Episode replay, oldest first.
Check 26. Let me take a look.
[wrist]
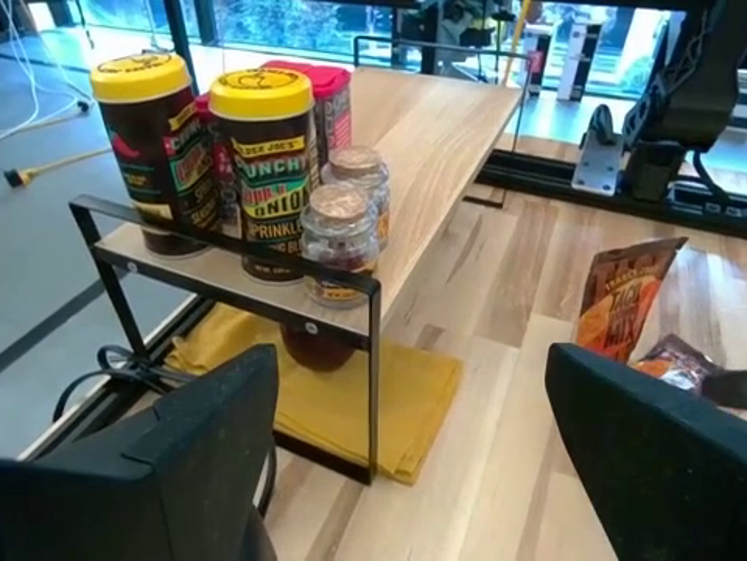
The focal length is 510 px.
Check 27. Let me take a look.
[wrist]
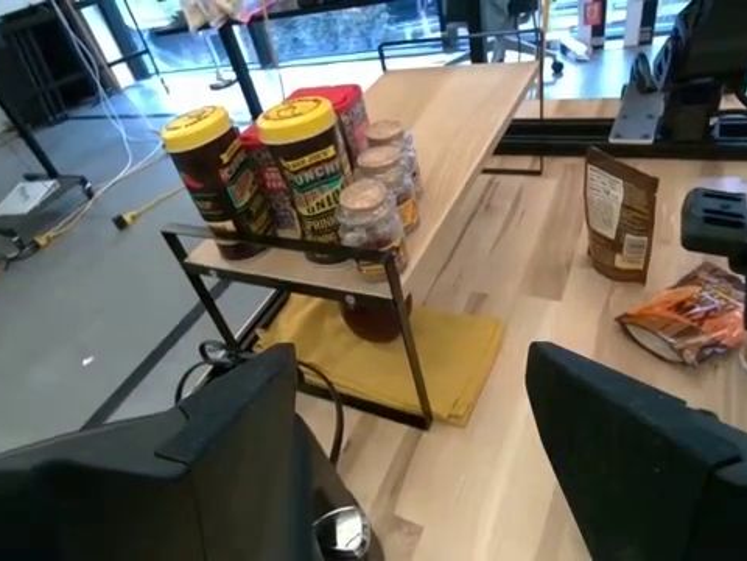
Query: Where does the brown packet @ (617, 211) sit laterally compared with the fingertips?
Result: About 219 mm right.
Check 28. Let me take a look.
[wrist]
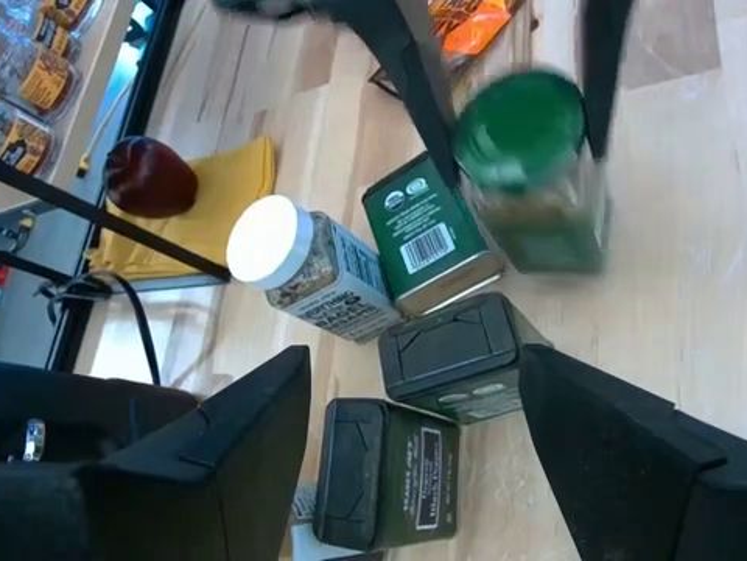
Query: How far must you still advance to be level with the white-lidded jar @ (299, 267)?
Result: I'd say 126 mm.
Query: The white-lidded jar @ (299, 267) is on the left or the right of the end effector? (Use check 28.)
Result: Looks like left.
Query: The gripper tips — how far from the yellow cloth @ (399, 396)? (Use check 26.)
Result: Roughly 301 mm.
